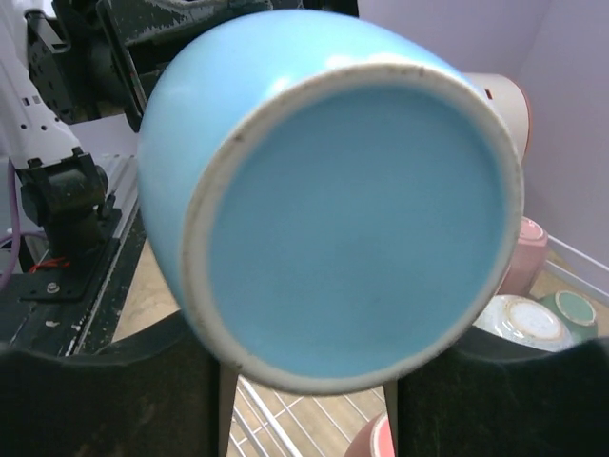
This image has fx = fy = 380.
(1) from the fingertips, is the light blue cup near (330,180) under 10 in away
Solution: yes
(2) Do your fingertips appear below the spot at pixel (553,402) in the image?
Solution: no
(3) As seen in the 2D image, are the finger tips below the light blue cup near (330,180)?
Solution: yes
